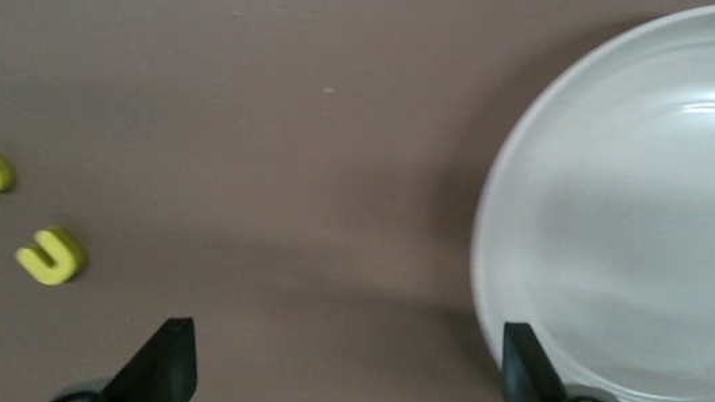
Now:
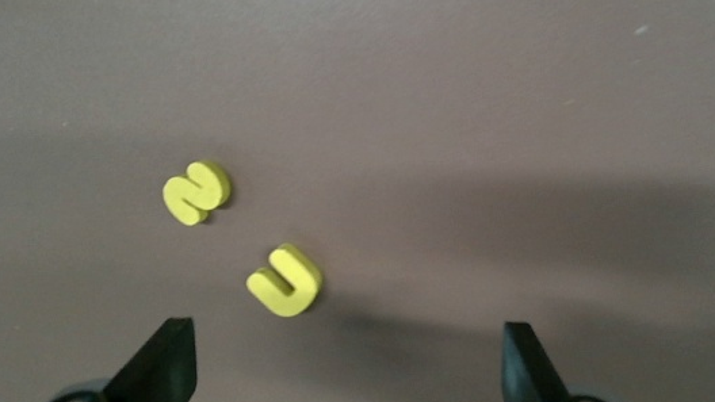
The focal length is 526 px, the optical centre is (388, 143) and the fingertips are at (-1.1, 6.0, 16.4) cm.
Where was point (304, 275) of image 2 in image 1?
[66, 253]
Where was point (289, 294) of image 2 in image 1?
[52, 267]
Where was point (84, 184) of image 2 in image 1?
out of view
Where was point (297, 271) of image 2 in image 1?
[59, 249]
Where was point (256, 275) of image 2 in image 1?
[24, 249]
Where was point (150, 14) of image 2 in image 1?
out of view
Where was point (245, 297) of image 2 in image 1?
[15, 267]
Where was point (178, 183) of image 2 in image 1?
out of view
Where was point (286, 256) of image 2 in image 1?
[50, 236]
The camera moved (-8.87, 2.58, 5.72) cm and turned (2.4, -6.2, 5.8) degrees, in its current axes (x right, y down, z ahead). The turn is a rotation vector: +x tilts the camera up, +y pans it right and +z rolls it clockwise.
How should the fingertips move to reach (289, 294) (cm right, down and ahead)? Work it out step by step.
Match in image 1: (52, 267)
Lens distortion: small
Without the rotation = (52, 267) rotated by (-2.4, 6.2, -5.8) degrees = (138, 312)
Shift in x = 138 - 289 = -151 px
Pixels from centre = 138 - 388 = -250 px
Depth = (focal length * move right - pixels from centre * move ahead) / shift = (526 * (-8.87) - (-250) * 5.72) / (-151) = (-4665.62 - (-1430)) / (-151) = -3235.62 / (-151) = 21.4 cm
Right of the camera = (x - centre x) * depth / focal length = (289 - 388) * 21.4 / 526 = -4.0 cm
Down from the camera = (y - centre y) * depth / focal length = (294 - 143) * 21.4 / 526 = 6.1 cm
From the fingertips = (right, down, depth) - fingertips = (-4.0, 6.1, 21.4) - (-1.1, 6.0, 16.4) = (-2.9, 0.1, 5.0) cm
Would the fingertips close on that exact spot? no
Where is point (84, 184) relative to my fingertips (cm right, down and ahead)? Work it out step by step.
Match in image 1: out of view, so can't triangulate
Depth: about 22.0 cm
Right of the camera = (x - centre x) * depth / focal length = (84 - 388) * 22.0 / 526 = -12.7 cm
Down from the camera = (y - centre y) * depth / focal length = (184 - 143) * 22.0 / 526 = 1.7 cm
From the fingertips = (right, down, depth) - fingertips = (-12.7, 1.7, 22.0) - (-1.1, 6.0, 16.4) = (-11.6, -4.3, 5.6) cm
Would the fingertips close on that exact spot? no
